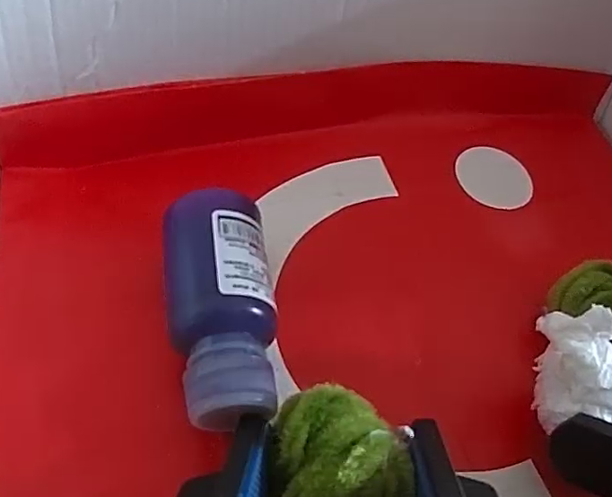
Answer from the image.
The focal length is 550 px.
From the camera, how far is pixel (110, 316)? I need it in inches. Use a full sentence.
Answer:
The distance between the lens and pixel (110, 316) is 5.6 inches.
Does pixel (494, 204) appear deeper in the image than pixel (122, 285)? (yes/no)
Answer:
Yes
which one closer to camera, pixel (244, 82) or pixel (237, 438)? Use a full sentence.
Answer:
Comparing how far pixel (244, 82) and pixel (237, 438) are from the camera, the nearer is pixel (237, 438).
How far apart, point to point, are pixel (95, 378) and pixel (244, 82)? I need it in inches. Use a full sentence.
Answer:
The distance separating pixel (95, 378) and pixel (244, 82) is roughly 4.1 inches.
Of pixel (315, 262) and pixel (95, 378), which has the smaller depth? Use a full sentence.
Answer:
For pixel (315, 262) versus pixel (95, 378), closer to the camera is pixel (95, 378).
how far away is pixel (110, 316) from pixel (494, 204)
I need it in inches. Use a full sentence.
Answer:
As the crow flies, pixel (494, 204) to pixel (110, 316) is 5.2 inches.
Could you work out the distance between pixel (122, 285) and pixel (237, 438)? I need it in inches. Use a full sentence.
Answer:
The straight-line distance between pixel (122, 285) and pixel (237, 438) is 2.5 inches.
